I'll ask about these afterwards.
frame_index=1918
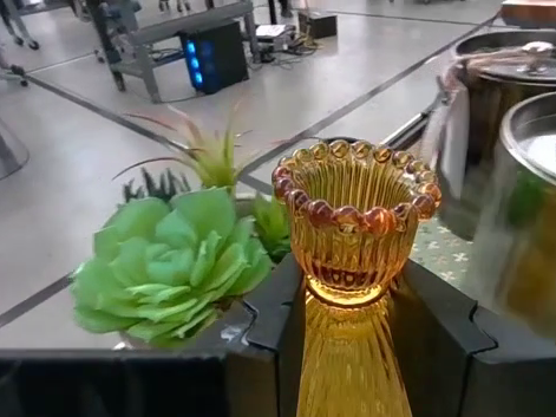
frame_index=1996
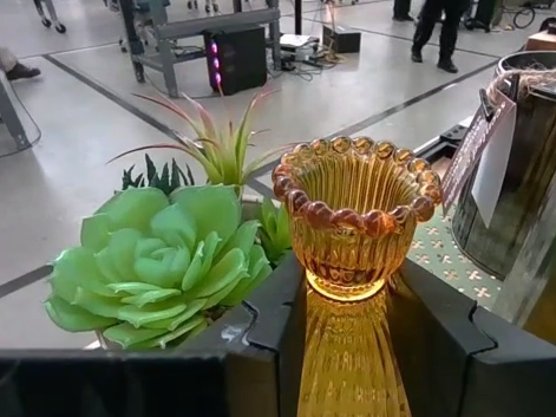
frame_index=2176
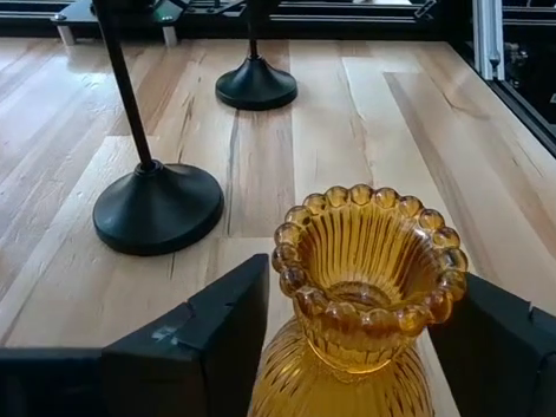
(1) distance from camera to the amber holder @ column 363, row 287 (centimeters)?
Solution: 9.8cm
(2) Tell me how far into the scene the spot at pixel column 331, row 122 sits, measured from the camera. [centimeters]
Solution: 31.3cm
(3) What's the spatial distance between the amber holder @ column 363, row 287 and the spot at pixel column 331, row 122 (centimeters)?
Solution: 23.5cm
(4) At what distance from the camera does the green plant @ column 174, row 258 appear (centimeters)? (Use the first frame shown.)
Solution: 19.9cm
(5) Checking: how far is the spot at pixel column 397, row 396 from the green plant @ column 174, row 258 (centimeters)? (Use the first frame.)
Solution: 13.8cm
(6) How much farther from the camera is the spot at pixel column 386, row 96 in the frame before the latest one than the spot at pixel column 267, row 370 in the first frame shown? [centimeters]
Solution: 326.0cm
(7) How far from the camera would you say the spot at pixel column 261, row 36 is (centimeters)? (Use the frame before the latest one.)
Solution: 333.6cm
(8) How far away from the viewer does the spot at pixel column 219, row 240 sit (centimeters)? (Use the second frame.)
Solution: 18.1cm
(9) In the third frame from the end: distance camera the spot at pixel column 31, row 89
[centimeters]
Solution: 394.1cm
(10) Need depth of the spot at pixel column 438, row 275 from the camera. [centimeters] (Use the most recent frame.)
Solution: 7.5cm
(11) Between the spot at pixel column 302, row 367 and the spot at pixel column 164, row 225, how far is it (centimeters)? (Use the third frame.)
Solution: 13.3cm
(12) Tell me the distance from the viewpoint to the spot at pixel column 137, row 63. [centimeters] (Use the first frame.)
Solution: 314.0cm
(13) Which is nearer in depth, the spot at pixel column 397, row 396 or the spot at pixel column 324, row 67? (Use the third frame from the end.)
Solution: the spot at pixel column 397, row 396
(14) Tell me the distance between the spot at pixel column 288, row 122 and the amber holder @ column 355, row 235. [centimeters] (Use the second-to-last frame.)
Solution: 288.7cm
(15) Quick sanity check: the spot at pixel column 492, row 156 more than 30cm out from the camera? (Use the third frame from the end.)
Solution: no
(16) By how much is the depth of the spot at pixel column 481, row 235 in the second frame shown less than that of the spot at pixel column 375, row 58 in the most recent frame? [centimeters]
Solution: 23.8cm
